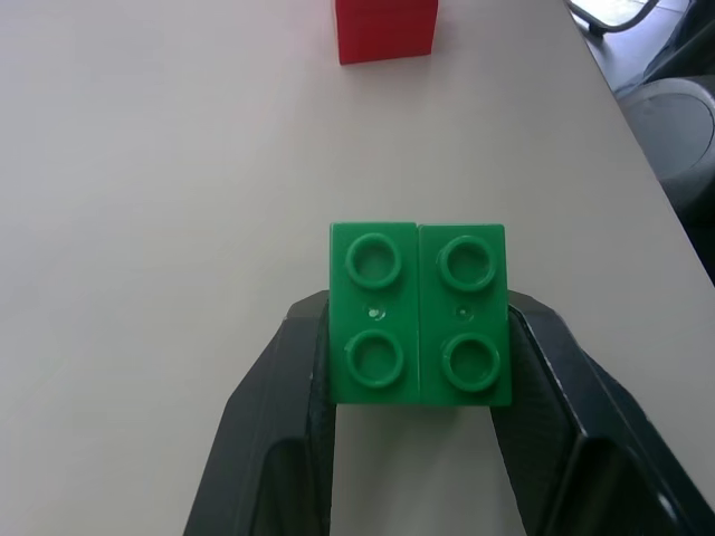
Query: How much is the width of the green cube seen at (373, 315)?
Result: 0.6 inches
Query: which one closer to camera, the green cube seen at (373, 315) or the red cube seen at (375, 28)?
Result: the green cube
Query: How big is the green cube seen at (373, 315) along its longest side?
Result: 1.3 inches
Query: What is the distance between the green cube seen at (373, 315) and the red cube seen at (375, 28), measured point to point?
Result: 4.6 inches
